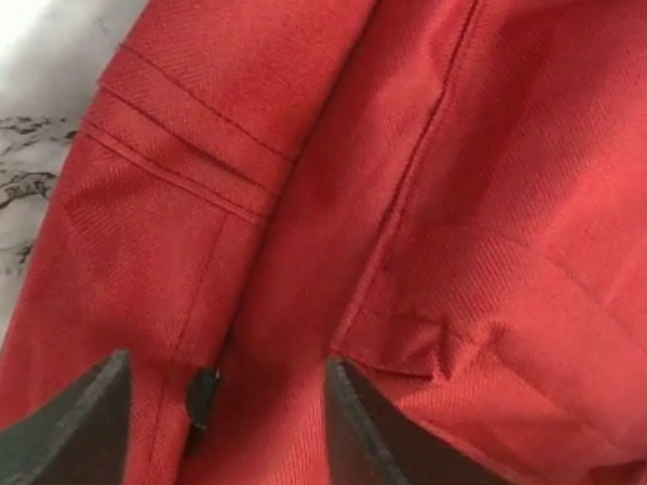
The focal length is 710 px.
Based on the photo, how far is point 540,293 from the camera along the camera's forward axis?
0.17m

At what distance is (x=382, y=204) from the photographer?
18.2cm

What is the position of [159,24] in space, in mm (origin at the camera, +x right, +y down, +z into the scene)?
(-37, -49, 159)

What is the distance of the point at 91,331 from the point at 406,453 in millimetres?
99

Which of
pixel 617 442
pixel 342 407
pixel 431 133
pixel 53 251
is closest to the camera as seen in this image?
pixel 342 407

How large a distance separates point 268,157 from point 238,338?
49 millimetres

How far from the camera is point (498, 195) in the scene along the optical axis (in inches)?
6.81

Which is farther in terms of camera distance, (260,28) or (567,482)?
(567,482)

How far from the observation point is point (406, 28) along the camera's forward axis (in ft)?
0.61

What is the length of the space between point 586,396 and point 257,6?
0.435 ft

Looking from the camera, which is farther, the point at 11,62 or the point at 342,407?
the point at 11,62

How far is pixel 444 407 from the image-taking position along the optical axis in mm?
177

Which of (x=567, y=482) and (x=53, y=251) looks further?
(x=567, y=482)

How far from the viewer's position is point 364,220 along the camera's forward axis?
0.18 metres

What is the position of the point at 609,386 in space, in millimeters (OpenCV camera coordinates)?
(78, 40, 201)

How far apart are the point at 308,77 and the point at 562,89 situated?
63 mm

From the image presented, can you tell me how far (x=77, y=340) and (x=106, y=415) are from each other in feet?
0.17

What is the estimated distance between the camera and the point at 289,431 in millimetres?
180

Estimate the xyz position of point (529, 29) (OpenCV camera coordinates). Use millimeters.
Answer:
(54, -55, 195)

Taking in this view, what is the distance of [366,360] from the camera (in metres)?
0.17

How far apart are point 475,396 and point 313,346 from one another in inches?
1.64

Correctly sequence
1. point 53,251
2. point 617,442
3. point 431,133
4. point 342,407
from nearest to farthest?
1. point 342,407
2. point 53,251
3. point 431,133
4. point 617,442

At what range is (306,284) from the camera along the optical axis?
18.5 cm
